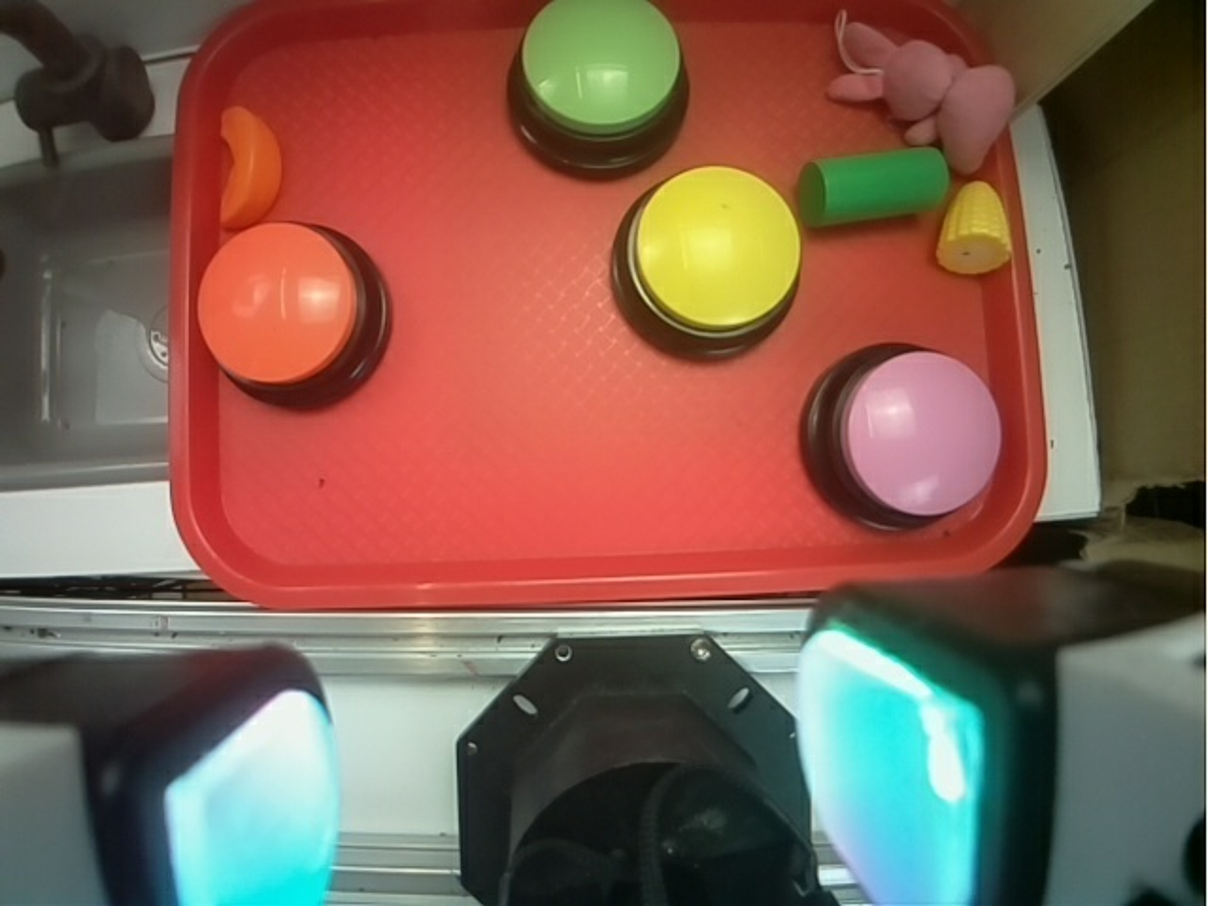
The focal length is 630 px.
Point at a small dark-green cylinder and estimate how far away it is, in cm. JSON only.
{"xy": [871, 187], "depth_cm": 27.6}
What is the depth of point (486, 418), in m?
0.305
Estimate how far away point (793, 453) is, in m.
0.304
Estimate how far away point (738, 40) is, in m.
0.309
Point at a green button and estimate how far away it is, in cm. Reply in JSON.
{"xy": [599, 68], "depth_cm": 27.5}
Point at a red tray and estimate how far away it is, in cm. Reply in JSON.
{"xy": [529, 474], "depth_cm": 30.4}
